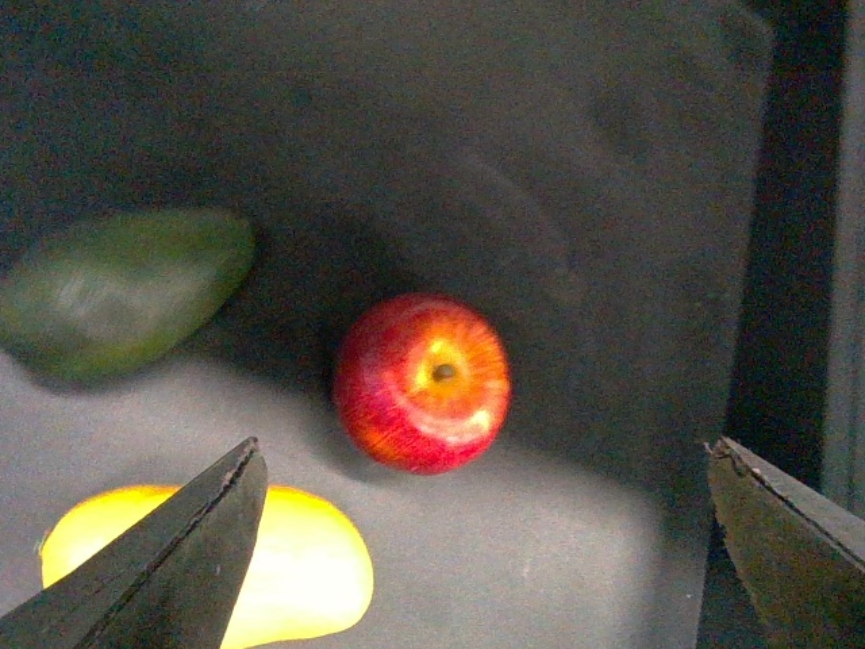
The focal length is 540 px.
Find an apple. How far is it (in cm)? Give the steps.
Location: (422, 386)
Endpoints: (337, 369), (510, 398)
Size in pixels = √((510 - 337)² + (398 - 369)²) = 175 px
Physical size ≈ 7.7 cm
Depth = focal length · physical size / size in pixels = 540 · 7.7 / 175 = 23.8 cm
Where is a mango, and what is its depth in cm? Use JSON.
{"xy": [299, 569], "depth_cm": 20.0}
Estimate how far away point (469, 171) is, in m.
0.347
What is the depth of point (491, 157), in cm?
35.7
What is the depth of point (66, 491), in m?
0.215
